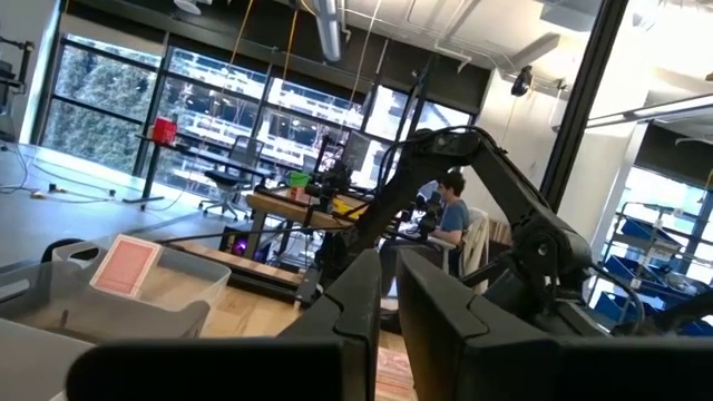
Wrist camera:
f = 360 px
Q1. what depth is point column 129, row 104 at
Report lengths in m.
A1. 4.52 m.

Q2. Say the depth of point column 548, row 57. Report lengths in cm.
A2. 371 cm.

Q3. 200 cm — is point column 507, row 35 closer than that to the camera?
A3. No.

